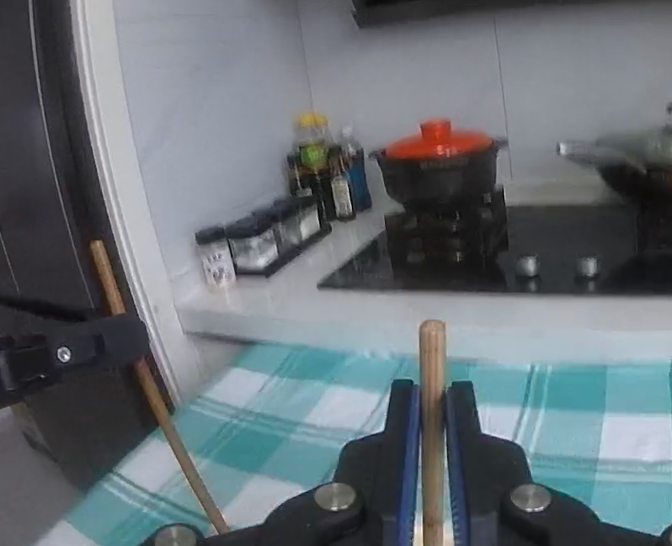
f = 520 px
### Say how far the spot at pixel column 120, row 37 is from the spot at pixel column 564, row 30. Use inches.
34 inches

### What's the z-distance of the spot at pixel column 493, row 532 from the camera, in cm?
7 centimeters

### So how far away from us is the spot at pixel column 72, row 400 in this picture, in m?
1.21 meters

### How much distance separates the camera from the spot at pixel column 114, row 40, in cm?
73 centimeters

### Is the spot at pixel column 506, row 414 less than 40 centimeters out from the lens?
no

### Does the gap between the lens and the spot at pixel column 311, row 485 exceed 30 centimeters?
yes

